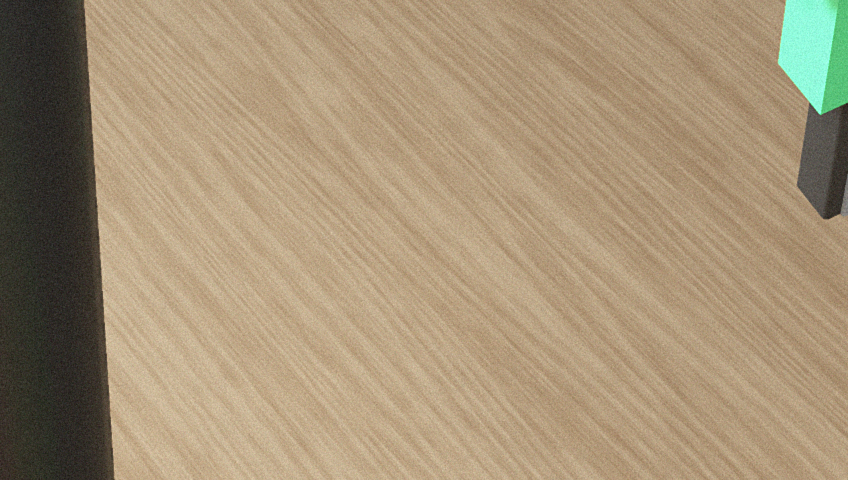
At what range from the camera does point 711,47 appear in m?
2.413

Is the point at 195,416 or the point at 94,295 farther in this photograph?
the point at 195,416

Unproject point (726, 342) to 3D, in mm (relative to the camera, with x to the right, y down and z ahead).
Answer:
(270, 92, 2093)

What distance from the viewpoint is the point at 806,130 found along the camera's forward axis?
73.5 cm

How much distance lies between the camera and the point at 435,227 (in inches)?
86.68

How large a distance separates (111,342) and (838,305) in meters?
0.657

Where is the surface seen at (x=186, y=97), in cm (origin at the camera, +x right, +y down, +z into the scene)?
(-23.7, -14.2, 234.1)

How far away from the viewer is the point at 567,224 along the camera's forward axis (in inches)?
86.90

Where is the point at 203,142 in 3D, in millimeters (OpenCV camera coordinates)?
(-215, -95, 2289)

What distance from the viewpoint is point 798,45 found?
0.689 meters

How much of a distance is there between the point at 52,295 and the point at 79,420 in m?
0.037

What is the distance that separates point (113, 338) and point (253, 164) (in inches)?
10.44

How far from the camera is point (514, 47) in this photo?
240.8 cm

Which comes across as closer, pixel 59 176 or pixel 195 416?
pixel 59 176

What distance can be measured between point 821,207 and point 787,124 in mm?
1594

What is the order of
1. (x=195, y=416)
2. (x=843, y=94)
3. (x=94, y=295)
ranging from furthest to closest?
(x=195, y=416) → (x=843, y=94) → (x=94, y=295)

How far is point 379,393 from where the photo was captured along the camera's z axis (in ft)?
6.695

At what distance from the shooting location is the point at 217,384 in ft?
6.713

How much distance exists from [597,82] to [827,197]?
5.356 feet

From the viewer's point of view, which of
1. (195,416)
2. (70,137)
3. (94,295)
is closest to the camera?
(70,137)

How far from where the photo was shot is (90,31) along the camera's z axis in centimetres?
241.9

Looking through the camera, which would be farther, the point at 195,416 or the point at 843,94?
the point at 195,416

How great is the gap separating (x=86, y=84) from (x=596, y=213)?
70.66 inches
